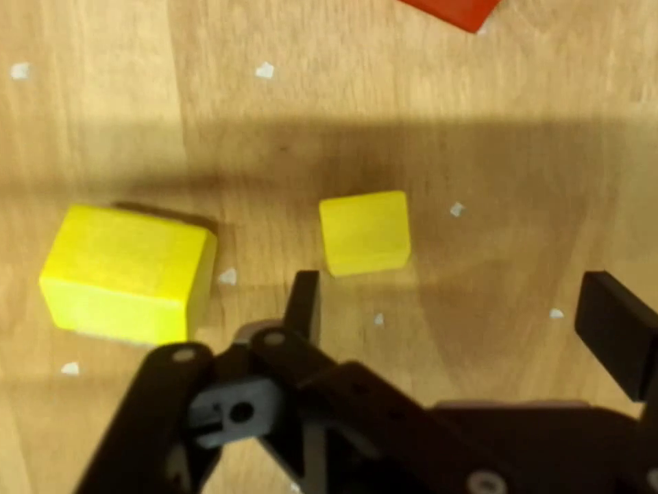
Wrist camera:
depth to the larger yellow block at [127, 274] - 15.7 cm
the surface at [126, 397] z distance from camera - 9.8 cm
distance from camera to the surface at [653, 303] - 18.9 cm
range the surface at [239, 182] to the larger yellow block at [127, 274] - 4.8 cm
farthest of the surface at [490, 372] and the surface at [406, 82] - the surface at [490, 372]
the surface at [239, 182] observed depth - 17.9 cm
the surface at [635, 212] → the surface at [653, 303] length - 3.9 cm
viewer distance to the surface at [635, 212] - 18.0 cm
